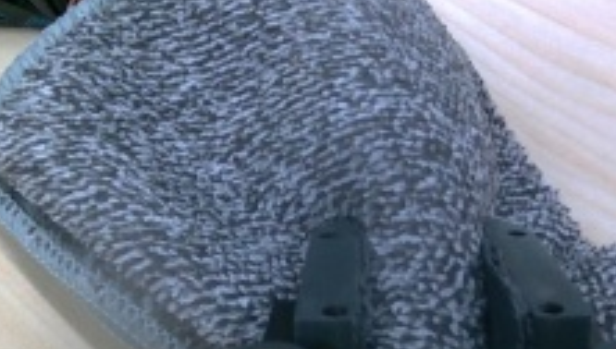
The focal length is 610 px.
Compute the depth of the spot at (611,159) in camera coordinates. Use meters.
Estimated at 0.149m.
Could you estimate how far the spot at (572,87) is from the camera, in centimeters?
Around 16.2cm.
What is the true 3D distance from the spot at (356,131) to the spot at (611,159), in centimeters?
Roughly 8.8cm in a straight line.
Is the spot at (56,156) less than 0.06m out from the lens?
No.
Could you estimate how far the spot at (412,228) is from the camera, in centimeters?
Somewhere near 8.7cm.
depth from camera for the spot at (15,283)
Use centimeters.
About 14.0cm.
